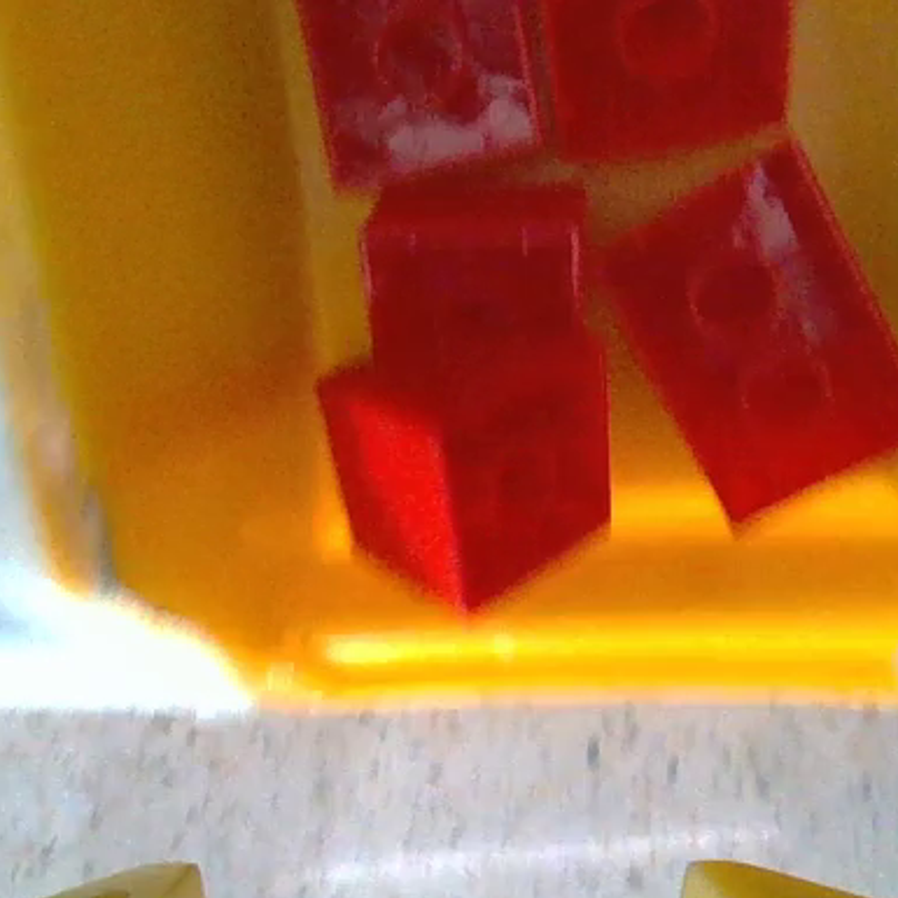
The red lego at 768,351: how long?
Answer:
1.8 inches
